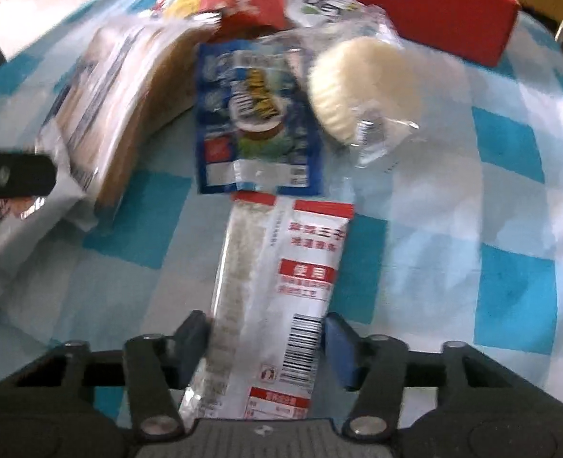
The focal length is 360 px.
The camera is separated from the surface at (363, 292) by 17.0 cm.
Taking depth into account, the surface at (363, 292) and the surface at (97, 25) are 35.4 cm apart.
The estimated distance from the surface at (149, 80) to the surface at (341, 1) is 14.4 cm.
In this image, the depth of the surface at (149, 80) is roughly 17.6 cm.
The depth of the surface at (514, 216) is 18.1 cm.
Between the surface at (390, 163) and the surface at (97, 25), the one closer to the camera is the surface at (390, 163).
